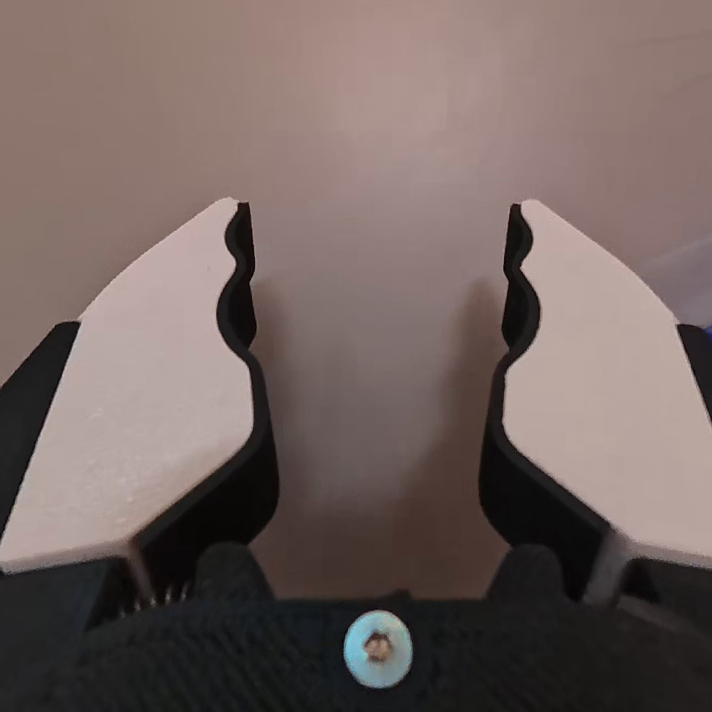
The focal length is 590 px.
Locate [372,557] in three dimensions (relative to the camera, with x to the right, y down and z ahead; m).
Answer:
(0.006, 0.057, 0.193)

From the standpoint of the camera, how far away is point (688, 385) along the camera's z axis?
8.1cm

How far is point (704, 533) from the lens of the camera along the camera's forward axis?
6.6 centimetres

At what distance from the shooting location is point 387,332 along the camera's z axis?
0.19 metres

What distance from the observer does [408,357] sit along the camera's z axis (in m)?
0.19

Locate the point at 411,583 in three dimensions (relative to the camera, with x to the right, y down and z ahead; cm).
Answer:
(1.7, 6.4, 19.3)

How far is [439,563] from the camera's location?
0.19 m

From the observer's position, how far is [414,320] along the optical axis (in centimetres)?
18.6

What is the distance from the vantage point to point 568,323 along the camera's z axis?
9.1 cm

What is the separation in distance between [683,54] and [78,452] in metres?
0.20

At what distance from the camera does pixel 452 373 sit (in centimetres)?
18.7

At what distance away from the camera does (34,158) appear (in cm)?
18.9

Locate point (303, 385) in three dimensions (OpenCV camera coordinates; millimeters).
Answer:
(-16, 7, 190)

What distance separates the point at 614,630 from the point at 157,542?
0.05m
